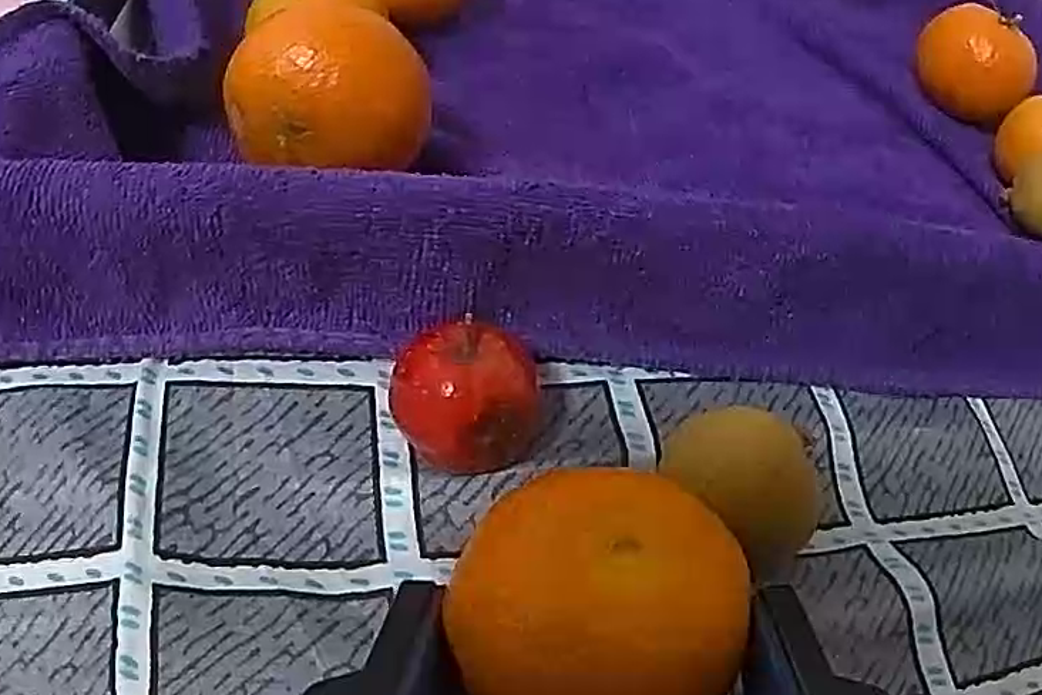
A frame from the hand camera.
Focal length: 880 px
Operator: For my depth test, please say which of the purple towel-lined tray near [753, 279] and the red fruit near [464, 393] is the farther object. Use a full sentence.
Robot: In this photo, of the purple towel-lined tray near [753, 279] and the red fruit near [464, 393], the more distant one is the purple towel-lined tray.
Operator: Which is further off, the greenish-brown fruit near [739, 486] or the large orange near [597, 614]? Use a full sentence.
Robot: Ranking the greenish-brown fruit near [739, 486] and the large orange near [597, 614] by depth, the farther comes out as the greenish-brown fruit.
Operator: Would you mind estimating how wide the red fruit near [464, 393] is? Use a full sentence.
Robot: Side to side, the width of the red fruit near [464, 393] is about 0.9 in.
